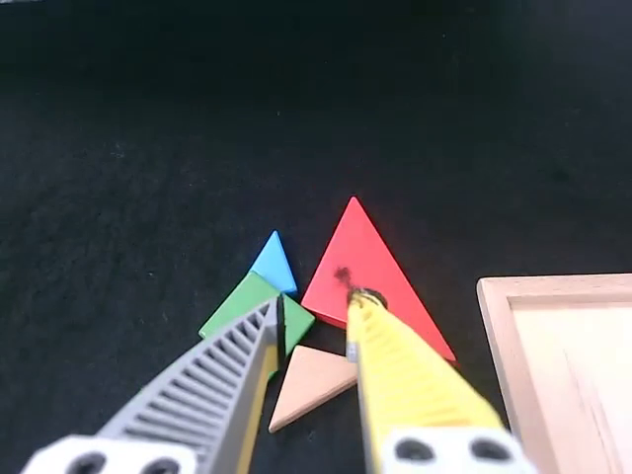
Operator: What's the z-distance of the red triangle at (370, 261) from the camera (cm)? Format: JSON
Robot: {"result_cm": 20.5}
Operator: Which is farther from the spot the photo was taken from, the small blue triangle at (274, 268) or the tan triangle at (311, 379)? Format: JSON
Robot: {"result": "small blue triangle"}
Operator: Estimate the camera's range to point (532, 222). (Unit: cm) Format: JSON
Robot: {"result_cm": 22.0}
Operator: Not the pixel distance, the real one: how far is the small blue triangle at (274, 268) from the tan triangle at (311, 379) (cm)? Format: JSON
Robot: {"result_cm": 5.3}
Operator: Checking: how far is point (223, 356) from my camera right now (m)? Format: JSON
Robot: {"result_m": 0.101}
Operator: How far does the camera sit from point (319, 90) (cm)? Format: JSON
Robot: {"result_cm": 28.2}
